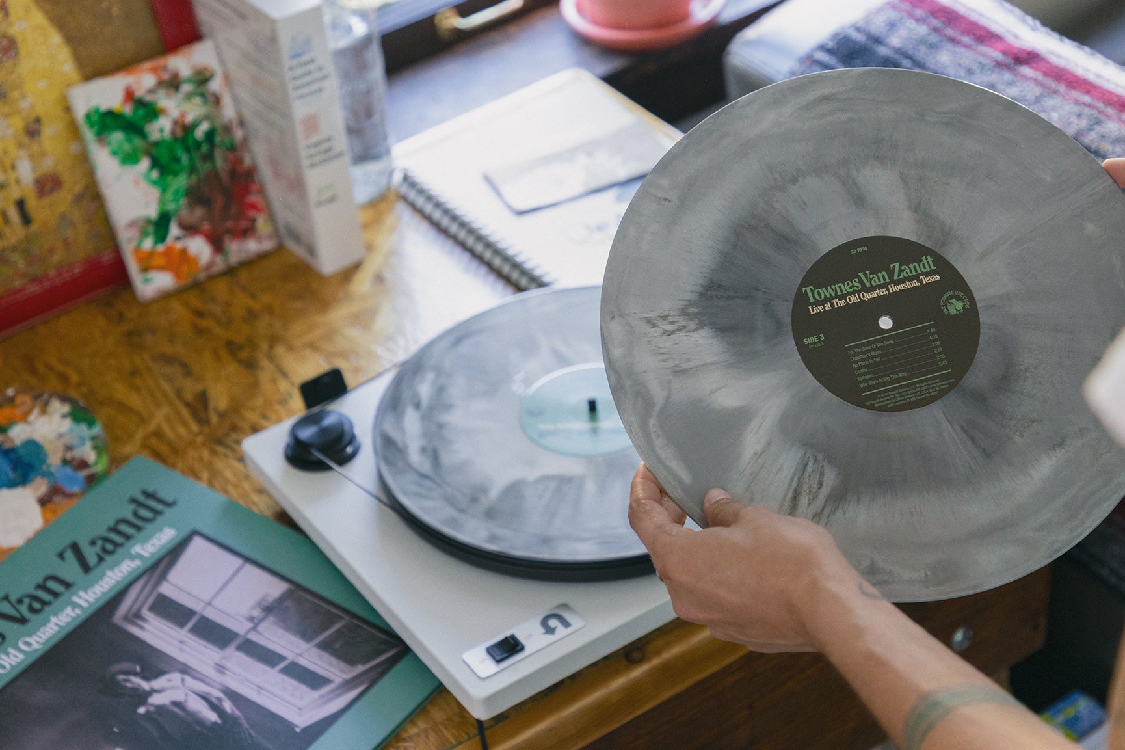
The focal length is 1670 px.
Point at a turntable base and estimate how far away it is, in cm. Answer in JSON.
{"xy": [450, 583], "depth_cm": 101.7}
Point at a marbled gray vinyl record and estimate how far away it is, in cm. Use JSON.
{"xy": [878, 323], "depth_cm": 91.1}
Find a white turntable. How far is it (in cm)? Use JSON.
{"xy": [536, 469], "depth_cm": 105.3}
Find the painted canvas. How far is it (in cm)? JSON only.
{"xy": [172, 168], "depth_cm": 129.3}
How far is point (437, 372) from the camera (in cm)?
111.2
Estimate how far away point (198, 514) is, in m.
1.104
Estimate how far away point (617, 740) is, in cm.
104.8
